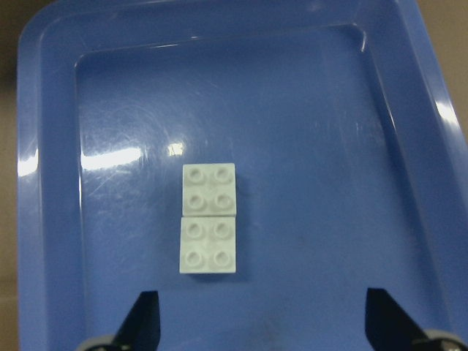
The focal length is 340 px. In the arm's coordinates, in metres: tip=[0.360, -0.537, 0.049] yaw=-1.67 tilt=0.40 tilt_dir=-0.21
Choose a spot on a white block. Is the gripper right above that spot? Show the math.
White block: at (207, 237)
Going straight down, the gripper lands at: (252, 296)
Gap right in the image: about -0.027 m
Gap up in the image: about 0.033 m
Image right, in the arm's axes = (cos(yaw), sin(yaw)) = (cos(-1.67), sin(-1.67)) = (-0.099, -0.995)
Image up, in the arm's axes = (-sin(yaw), cos(yaw)) = (0.995, -0.099)
Move = gap right * image right + gap up * image up = -0.027 * (-0.099, -0.995) + 0.033 * (0.995, -0.099) = (0.036, 0.024) m
New position = tip + move = (0.360, -0.537) + (0.036, 0.024) = (0.396, -0.513) m
Length of the move = sqrt(0.036^2 + 0.024^2) = 0.043 m
Lined up (within 0.02 m)? 0.043 >= 0.02, so no
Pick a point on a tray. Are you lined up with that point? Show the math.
Tray: at (320, 95)
Going straight down, the gripper lands at: (252, 296)
Gap right in the image: about 0.053 m
Gap up in the image: about 0.135 m
Image right, in the arm's axes = (cos(yaw), sin(yaw)) = (cos(-1.67), sin(-1.67)) = (-0.099, -0.995)
Image up, in the arm's axes = (-sin(yaw), cos(yaw)) = (0.995, -0.099)
Move = gap right * image right + gap up * image up = 0.053 * (-0.099, -0.995) + 0.135 * (0.995, -0.099) = (0.129, -0.066) m
New position = tip + move = (0.360, -0.537) + (0.129, -0.066) = (0.489, -0.603) m
Length of the move = sqrt(0.129^2 + (-0.066)^2) = 0.145 m
Lined up (within 0.02 m)? 0.145 >= 0.02, so no
